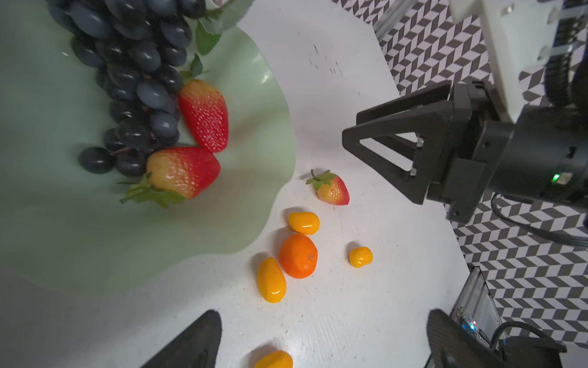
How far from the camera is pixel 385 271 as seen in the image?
12.32 inches

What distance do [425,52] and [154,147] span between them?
2.267ft

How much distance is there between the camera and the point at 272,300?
0.19m

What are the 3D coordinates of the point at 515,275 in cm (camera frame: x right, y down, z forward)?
(56.0, 21.7, 48.0)

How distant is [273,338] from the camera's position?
0.19 metres

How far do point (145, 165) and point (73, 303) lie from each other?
3.43 inches

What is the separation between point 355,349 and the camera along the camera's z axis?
240 mm

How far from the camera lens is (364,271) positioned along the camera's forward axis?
0.29 metres

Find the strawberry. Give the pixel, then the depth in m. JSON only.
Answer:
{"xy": [333, 189], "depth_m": 0.259}

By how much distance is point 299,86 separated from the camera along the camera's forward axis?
328 mm

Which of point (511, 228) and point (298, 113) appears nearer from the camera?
point (298, 113)

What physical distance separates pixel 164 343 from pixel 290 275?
4.18 inches

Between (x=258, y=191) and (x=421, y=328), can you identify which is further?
(x=421, y=328)

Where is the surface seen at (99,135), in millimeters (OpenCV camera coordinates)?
(-139, -32, 166)

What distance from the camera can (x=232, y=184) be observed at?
19.2cm

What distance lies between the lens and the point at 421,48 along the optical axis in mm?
575

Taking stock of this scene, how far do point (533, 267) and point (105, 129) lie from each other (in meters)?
0.80

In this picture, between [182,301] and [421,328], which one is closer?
[182,301]
